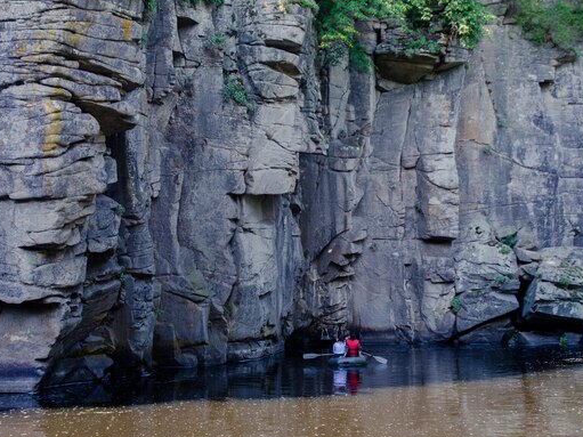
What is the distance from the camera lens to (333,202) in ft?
107

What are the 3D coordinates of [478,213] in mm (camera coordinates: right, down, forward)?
(6469, -158, 35383)

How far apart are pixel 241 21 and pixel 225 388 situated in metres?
10.5

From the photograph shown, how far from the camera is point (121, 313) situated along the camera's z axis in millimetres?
24769

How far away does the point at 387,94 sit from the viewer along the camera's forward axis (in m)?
34.7

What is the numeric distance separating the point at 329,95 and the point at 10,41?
534 inches

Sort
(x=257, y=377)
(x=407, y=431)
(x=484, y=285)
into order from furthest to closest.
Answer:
(x=484, y=285), (x=257, y=377), (x=407, y=431)

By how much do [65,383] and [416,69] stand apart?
16706mm

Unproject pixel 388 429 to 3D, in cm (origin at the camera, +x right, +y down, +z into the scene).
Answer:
(176, 382, 1854)

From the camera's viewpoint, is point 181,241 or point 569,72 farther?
point 569,72

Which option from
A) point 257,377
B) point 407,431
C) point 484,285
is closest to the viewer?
point 407,431

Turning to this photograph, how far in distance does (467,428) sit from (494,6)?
21789 mm

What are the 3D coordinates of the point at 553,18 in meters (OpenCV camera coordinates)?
(9.36, -7.12, 36.50)

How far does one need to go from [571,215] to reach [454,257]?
5156mm

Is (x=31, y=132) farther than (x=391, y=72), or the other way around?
(x=391, y=72)

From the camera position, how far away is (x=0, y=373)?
21432 millimetres

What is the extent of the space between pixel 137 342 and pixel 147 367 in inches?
34.6

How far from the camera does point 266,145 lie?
92.6 ft

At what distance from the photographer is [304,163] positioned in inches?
1283

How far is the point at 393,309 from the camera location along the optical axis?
112 feet

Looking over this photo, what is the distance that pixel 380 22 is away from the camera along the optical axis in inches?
1308

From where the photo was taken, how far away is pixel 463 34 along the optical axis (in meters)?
33.3

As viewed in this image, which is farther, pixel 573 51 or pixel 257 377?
pixel 573 51
